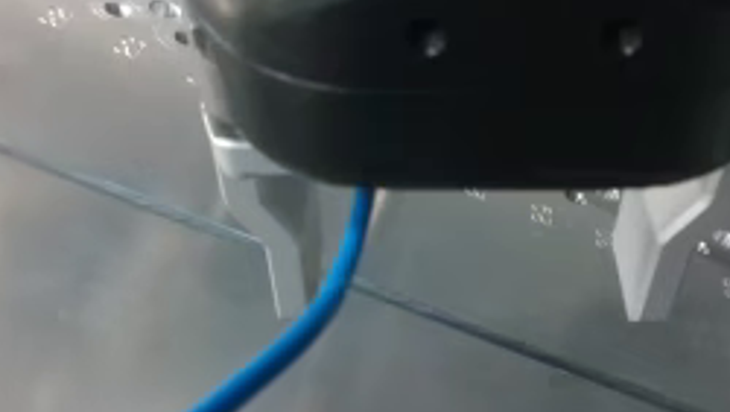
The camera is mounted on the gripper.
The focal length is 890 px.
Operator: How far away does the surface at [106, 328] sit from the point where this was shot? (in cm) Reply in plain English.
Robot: Relative to the camera, the surface at [106, 328] sits at a depth of 17.0 cm.
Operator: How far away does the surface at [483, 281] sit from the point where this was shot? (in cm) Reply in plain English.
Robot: Relative to the camera, the surface at [483, 281] sits at a depth of 21.7 cm.
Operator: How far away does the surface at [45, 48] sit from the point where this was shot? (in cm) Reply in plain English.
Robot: Relative to the camera, the surface at [45, 48] sits at a depth of 23.1 cm.
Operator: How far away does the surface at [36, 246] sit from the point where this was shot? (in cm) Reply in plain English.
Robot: Relative to the camera, the surface at [36, 246] sits at a depth of 18.0 cm.
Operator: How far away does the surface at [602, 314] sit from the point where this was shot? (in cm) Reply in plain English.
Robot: Relative to the camera, the surface at [602, 314] sits at a depth of 22.2 cm.
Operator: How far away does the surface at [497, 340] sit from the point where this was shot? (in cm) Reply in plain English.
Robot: Relative to the camera, the surface at [497, 340] sits at a depth of 20.3 cm.
